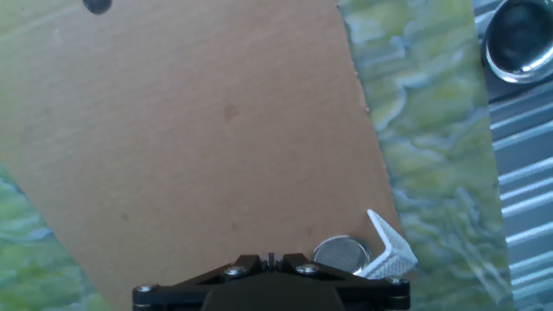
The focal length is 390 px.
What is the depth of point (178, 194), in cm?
33.2
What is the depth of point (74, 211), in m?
0.333
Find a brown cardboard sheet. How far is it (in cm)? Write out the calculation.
Position in the image: (191, 156)
Edges: (13, 174), (361, 90)
Apparent size = √((361 − 13)² + (174 − 90)²) = 358 px
Real size ≈ 28.7 cm
Distance = focal length × real size ÷ apparent size = 390 × 28.7 ÷ 358 = 31.3 cm
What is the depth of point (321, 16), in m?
0.283
